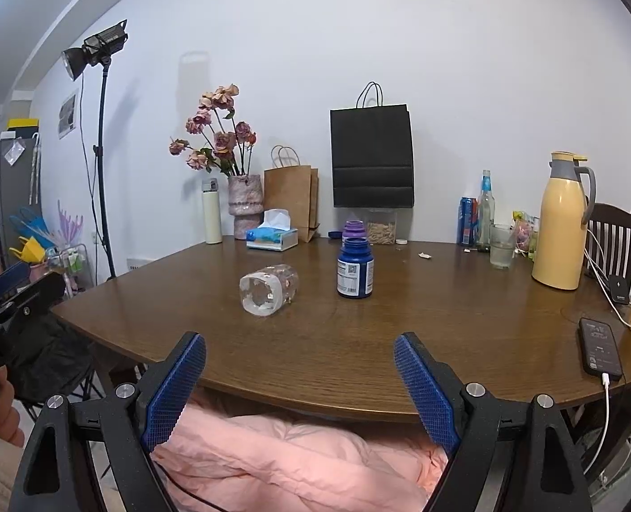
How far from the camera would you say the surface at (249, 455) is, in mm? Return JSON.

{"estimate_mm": 206}

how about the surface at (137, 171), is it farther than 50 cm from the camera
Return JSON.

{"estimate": true}

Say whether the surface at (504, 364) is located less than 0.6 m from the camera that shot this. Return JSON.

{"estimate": true}

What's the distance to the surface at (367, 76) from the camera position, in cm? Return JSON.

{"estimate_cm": 82.2}

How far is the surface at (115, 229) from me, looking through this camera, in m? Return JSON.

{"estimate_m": 1.332}

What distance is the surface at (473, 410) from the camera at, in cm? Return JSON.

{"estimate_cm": 6.1}

